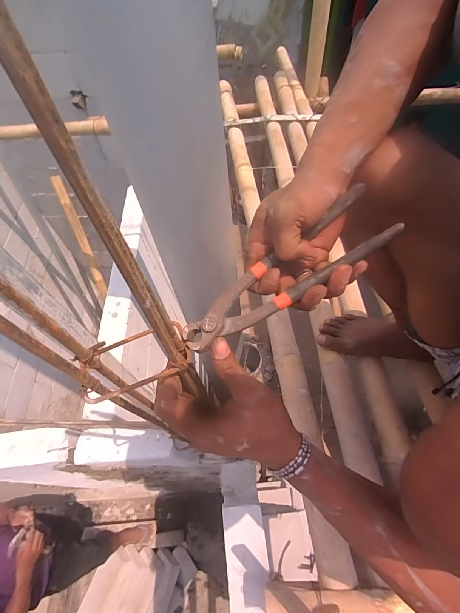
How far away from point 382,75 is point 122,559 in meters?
2.603

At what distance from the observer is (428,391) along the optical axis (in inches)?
23.15

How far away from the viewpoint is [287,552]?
1.289 meters

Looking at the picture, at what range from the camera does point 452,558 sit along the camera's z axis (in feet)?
0.662

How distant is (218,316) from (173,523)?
2535 mm

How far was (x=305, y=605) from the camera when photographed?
1.401 ft

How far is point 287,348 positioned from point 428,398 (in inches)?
11.07

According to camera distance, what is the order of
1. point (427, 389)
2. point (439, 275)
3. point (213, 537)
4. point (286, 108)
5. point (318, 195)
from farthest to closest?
point (213, 537), point (286, 108), point (427, 389), point (439, 275), point (318, 195)

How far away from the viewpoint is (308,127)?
108.1 centimetres

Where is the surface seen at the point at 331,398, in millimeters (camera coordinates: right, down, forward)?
(198, 181, 592)

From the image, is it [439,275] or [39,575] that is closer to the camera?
[439,275]

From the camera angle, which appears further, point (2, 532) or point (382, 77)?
point (2, 532)

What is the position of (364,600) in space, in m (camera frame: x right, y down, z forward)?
(0.191, 0.418, 0.429)

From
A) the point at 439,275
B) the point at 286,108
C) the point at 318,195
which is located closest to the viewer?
the point at 318,195

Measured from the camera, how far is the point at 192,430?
25.9 centimetres

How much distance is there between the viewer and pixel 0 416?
1.682m

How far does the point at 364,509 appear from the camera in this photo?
274mm

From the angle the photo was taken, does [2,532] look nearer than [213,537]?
Yes

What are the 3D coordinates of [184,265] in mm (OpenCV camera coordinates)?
(-109, -99, 733)

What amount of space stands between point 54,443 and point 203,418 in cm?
58.7

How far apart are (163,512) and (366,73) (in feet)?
9.023

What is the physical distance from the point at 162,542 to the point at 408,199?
257.8cm

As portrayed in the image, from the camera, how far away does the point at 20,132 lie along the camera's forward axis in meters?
1.425
